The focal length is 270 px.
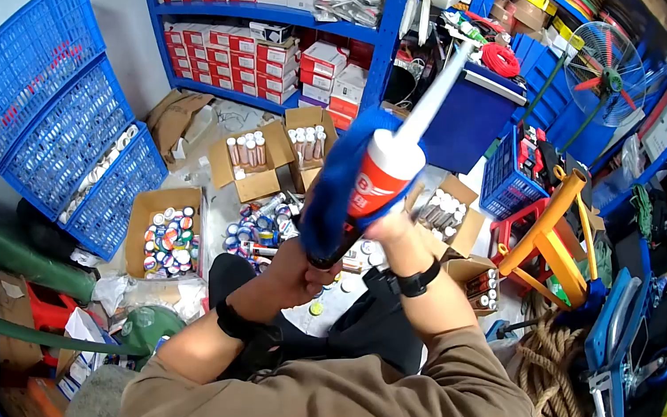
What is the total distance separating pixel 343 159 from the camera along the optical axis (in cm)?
22.5

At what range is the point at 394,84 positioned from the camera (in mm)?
2063

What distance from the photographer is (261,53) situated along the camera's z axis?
127.9cm

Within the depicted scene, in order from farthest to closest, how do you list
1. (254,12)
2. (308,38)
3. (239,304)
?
1. (308,38)
2. (254,12)
3. (239,304)

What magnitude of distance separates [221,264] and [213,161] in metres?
0.853

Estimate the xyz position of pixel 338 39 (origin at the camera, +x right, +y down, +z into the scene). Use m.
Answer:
(0.047, -0.997, 1.388)

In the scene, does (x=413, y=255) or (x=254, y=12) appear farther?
(x=254, y=12)

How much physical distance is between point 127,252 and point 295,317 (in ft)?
2.822

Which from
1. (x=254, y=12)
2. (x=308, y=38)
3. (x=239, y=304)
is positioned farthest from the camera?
(x=308, y=38)

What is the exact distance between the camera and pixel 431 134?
141.6 cm

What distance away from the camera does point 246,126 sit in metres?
1.740

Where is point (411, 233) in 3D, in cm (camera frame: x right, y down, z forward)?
(9.9, 3.2, 33.6)

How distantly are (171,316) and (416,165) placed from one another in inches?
50.48

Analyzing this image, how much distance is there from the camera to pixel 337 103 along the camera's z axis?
1.434 m

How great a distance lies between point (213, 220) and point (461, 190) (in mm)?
1376

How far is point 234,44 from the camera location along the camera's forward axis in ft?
4.241

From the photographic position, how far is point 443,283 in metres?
0.368

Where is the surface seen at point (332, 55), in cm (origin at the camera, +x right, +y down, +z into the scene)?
(1.0, -77.8, 124.1)

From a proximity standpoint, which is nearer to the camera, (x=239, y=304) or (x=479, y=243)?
(x=239, y=304)

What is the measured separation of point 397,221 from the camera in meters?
0.276

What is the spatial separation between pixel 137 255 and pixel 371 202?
1.311 m

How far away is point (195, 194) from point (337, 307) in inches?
36.59
